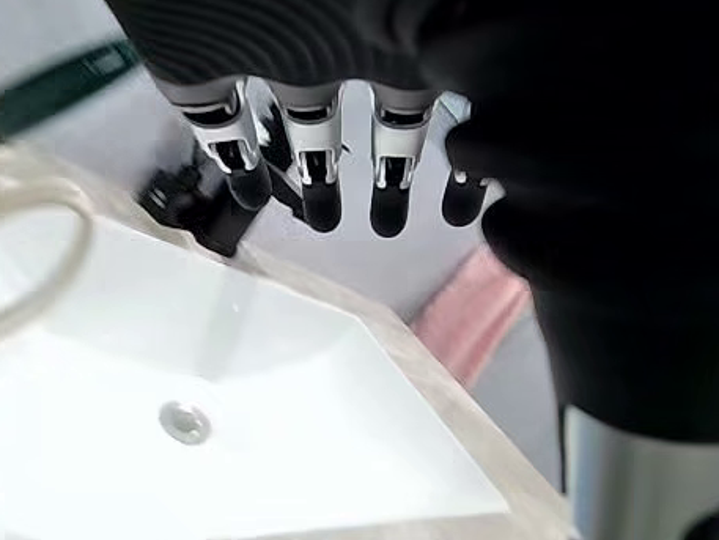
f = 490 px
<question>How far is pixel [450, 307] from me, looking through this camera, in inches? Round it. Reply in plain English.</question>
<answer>Measured from the camera, pixel [450, 307] is 36 in away.</answer>
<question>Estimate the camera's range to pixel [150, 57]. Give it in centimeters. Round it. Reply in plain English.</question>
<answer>The range from the camera to pixel [150, 57] is 9 cm.</answer>
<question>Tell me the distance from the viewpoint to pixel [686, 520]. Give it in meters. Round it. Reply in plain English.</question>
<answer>The depth of pixel [686, 520] is 0.07 m.</answer>
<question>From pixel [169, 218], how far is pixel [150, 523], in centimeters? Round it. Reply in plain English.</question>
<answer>Taking depth into account, pixel [169, 218] and pixel [150, 523] are 38 cm apart.</answer>
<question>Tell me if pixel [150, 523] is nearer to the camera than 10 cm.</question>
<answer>no</answer>
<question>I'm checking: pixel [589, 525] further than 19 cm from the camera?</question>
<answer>no</answer>
